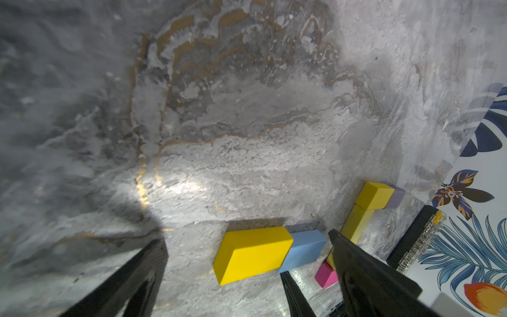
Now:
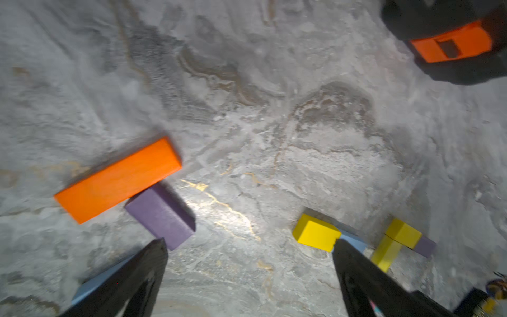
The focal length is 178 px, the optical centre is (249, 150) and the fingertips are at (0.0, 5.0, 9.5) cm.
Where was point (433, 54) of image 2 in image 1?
out of view
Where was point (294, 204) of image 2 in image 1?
[219, 233]
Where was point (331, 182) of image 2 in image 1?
[277, 178]
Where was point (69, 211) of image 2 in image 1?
out of view
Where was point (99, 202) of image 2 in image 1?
out of view
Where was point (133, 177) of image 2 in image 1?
out of view
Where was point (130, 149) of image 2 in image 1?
out of view
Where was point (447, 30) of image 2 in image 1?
out of view
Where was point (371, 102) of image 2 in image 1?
[333, 11]
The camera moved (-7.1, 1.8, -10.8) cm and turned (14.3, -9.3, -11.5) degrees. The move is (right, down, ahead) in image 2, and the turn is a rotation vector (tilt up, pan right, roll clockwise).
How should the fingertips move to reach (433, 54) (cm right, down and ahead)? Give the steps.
Match in image 1: out of view, so can't triangulate
Depth by eye ~ 18.7 cm
Right of the camera ~ 19.5 cm
Down from the camera ~ -9.5 cm
From the fingertips = (right, down, depth) - fingertips = (19.5, -9.5, 18.7) - (0.0, 5.0, 9.5) = (19.5, -14.5, 9.2) cm
Between the fingers? no
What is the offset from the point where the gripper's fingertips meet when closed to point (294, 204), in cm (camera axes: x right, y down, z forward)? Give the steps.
Match in image 1: (219, 233)
Lens distortion: small
With the camera's turn undone = (219, 233) rotated by (-14.3, 9.3, 11.5) degrees = (223, 286)
Shift in y = 286 - 204 = 82 px
Pixels from centre = 286 - 150 = 136 px
Depth = (focal length * move down - pixels from centre * move ahead) / shift = (178 * 1.8 - 136 * (-10.8)) / 82 = (320.4 - (-1468.8)) / 82 = 1789.2 / 82 = 21.8 cm
Right of the camera ~ 5.6 cm
Down from the camera ~ 6.2 cm
From the fingertips = (right, down, depth) - fingertips = (5.6, 6.2, 21.8) - (0.0, 5.0, 9.5) = (5.6, 1.2, 12.3) cm
Between the fingers? no
